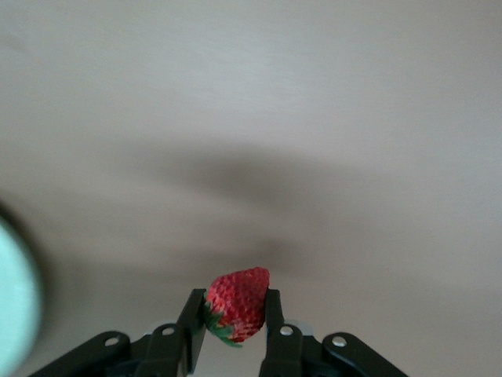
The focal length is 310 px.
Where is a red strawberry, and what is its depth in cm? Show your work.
Pixel: (234, 308)
Edges: (230, 344), (239, 270)
Size in pixels = sqrt((239 - 230)^2 + (344 - 270)^2) = 75 px
Real size: about 3.4 cm
Distance from the camera = focal length * real size / size in pixels = 310 * 3.4 / 75 = 14.1 cm
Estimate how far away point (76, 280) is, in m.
0.268
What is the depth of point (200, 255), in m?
0.264
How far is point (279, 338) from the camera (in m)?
0.113
